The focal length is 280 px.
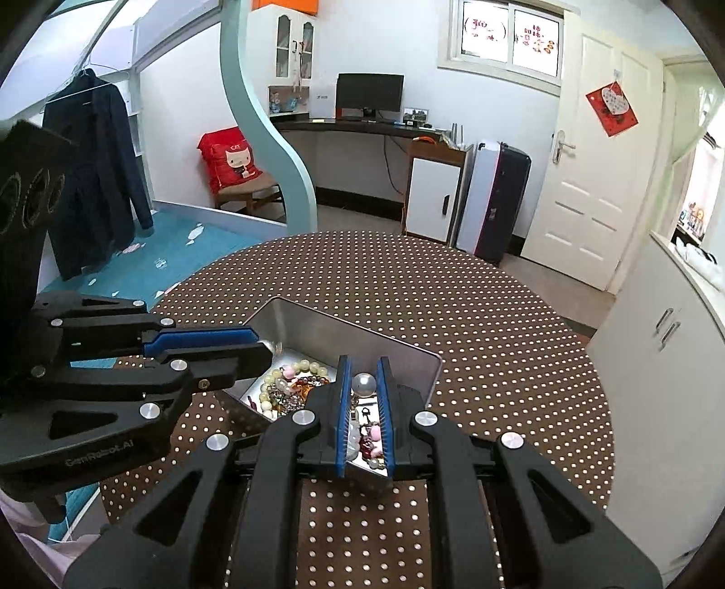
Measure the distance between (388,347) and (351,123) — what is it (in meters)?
1.76

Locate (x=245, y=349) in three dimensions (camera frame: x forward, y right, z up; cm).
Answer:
(11.9, -5.4, -2.4)

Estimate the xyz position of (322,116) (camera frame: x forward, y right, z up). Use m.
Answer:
(1.946, -0.321, 1.470)

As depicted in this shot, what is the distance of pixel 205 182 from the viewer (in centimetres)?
157.3

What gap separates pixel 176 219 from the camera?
1128mm

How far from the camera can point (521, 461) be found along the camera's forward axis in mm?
58

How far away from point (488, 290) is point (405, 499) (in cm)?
28.9

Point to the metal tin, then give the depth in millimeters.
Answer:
(335, 326), 213 millimeters

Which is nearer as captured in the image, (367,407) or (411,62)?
(367,407)

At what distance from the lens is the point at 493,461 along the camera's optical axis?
2.55 inches

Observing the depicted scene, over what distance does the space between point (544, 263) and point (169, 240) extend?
2.40 meters

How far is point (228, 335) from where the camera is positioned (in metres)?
0.12

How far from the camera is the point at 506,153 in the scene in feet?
4.12

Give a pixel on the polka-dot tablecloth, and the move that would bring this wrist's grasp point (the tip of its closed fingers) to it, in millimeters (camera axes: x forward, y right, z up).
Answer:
(452, 317), offset (186, 105, 11)

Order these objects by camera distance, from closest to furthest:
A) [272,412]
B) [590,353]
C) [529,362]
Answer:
[272,412] → [529,362] → [590,353]

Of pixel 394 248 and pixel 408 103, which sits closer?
pixel 394 248

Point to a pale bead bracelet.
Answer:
[291,369]

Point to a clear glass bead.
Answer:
(364, 384)

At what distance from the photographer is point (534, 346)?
0.28 m

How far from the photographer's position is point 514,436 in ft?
0.22

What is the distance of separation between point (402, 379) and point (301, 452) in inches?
6.15
